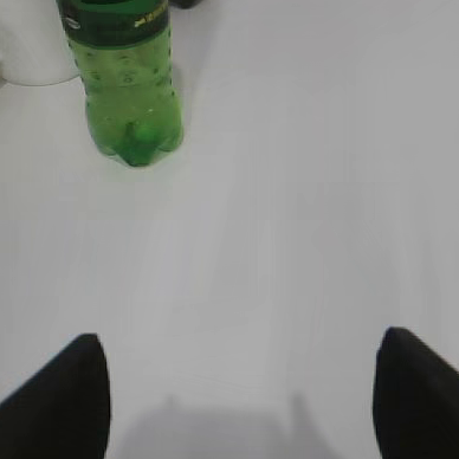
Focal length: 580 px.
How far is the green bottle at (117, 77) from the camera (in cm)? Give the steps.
Actual size: about 4.8 cm
Opposite edges: (82, 82), (172, 71)
Size in pixels = sqrt((172 - 82)^2 + (82 - 71)^2) = 91 px
Distance from the camera = focal length * actual size / size in pixels = 580 * 4.8 / 91 = 30.6 cm
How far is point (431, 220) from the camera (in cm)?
32.3
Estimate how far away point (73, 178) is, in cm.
34.3
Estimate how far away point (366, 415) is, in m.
0.25
